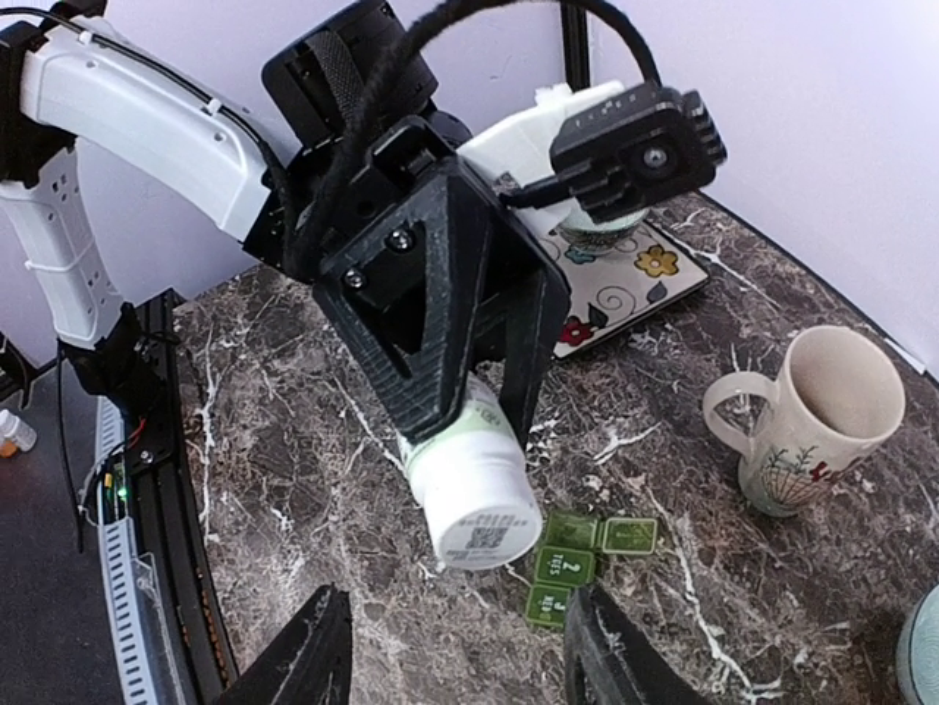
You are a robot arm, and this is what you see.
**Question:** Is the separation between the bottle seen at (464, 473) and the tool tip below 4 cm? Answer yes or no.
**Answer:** yes

